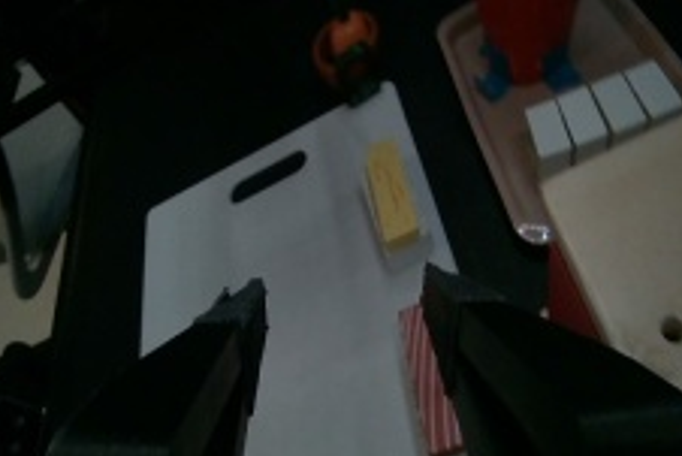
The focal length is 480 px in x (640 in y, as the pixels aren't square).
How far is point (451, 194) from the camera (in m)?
0.37
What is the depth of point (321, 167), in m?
0.44
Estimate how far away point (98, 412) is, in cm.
8.1
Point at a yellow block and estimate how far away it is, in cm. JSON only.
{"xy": [387, 182], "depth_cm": 35.7}
